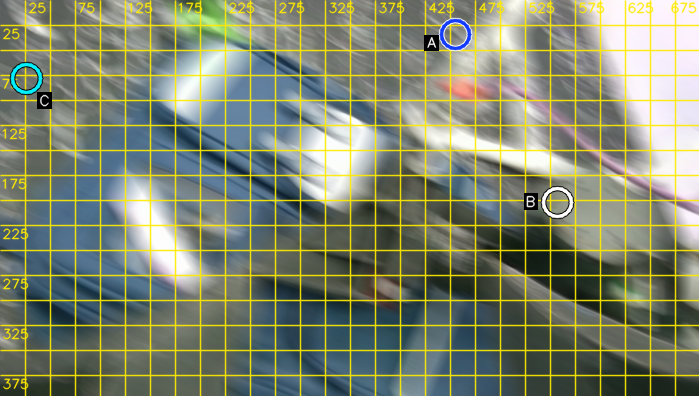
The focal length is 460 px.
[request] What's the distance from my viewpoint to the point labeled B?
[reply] Approx. 9.3 inches
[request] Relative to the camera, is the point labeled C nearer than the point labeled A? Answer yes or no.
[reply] Yes
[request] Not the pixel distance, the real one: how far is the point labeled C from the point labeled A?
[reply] Approx. 23.2 inches
